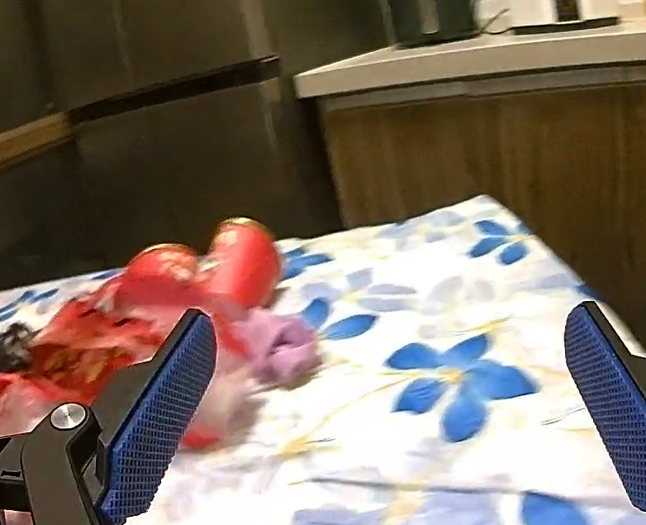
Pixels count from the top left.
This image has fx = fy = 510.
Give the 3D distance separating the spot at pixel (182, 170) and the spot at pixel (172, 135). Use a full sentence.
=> Taking depth into account, the spot at pixel (182, 170) and the spot at pixel (172, 135) are 83 mm apart.
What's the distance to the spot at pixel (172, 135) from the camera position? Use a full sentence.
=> Looking through the camera, the spot at pixel (172, 135) is about 1055 mm away.
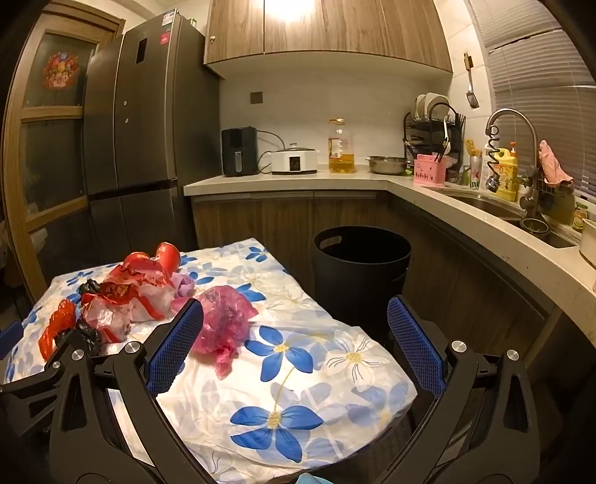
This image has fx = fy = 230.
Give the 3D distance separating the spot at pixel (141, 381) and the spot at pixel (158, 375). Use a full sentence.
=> Taking depth into account, the spot at pixel (141, 381) and the spot at pixel (158, 375) are 14 mm apart.
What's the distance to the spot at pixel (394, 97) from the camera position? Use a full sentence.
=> Looking through the camera, the spot at pixel (394, 97) is about 1283 mm away.
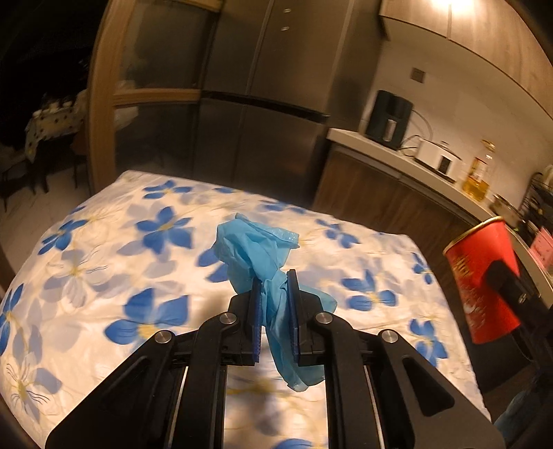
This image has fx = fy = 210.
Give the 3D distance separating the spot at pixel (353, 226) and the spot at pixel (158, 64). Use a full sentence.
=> Taking depth into account, the spot at pixel (353, 226) and the spot at pixel (158, 64) are 1153 mm apart.
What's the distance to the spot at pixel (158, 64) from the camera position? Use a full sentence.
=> Looking through the camera, the spot at pixel (158, 64) is about 722 mm away.
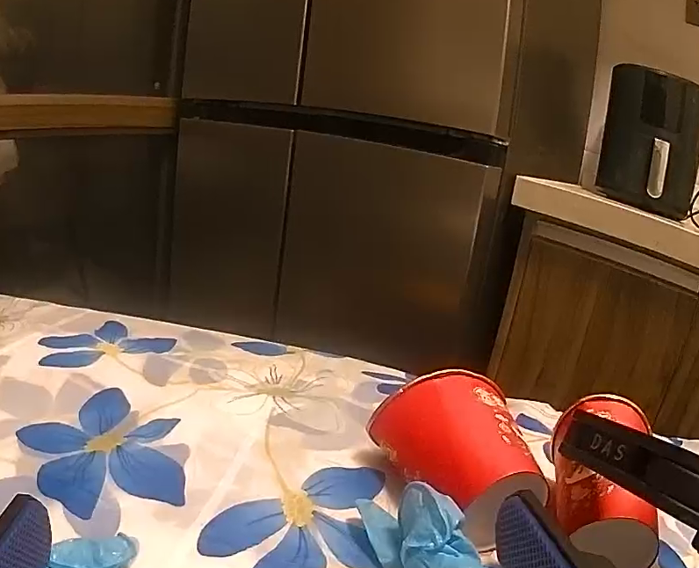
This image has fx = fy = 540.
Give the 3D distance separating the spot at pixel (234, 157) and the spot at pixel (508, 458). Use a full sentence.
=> Taking depth into account, the spot at pixel (234, 157) and the spot at pixel (508, 458) are 911 mm apart.
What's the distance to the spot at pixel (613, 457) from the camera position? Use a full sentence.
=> Looking through the camera, the spot at pixel (613, 457) is about 172 mm away.
